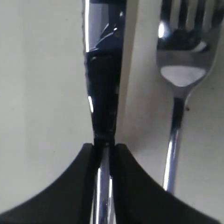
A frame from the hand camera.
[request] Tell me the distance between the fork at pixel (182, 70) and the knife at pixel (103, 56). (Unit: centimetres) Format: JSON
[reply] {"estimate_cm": 4.3}
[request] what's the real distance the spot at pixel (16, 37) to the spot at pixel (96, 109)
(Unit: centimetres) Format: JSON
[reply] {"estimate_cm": 7.0}
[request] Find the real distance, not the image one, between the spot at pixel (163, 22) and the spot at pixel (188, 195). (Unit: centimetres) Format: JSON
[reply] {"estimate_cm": 9.5}
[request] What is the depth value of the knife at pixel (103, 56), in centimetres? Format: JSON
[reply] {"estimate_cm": 8.5}
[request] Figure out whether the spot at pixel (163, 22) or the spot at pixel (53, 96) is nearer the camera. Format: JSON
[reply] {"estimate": "spot at pixel (163, 22)"}
